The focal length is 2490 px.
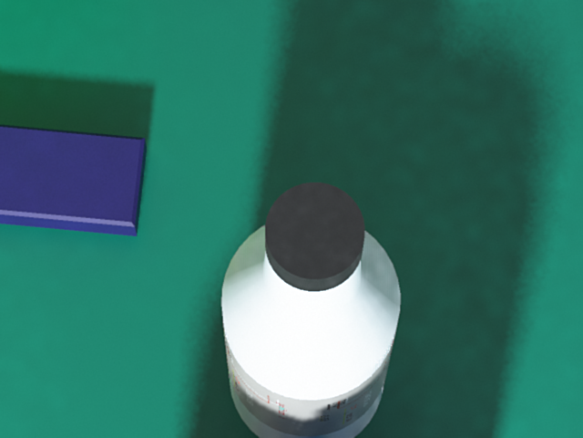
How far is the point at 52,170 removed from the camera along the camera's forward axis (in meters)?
0.969

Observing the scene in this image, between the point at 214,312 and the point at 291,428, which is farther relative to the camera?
the point at 214,312

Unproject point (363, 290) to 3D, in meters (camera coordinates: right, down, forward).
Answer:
(0.023, 0.023, 0.799)

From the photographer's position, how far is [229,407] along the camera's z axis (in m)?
0.965

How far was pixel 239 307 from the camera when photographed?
81.8 centimetres

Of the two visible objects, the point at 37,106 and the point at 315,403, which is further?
the point at 37,106

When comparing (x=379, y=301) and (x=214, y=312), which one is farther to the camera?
(x=214, y=312)

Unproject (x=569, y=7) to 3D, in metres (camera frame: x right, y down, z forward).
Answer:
(0.113, -0.085, 1.006)

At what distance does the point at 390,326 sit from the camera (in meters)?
0.827

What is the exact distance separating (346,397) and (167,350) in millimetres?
130

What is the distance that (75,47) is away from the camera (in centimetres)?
100.1

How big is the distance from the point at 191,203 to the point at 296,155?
4.6cm

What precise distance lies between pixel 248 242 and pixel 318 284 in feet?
0.296

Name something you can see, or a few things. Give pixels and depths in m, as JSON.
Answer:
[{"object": "bottle", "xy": [310, 318], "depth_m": 0.790}]

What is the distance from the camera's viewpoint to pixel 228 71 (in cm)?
99.9

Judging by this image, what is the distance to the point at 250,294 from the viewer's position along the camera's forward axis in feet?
2.650

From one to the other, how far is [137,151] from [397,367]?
0.432ft

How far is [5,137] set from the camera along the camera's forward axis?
973 mm
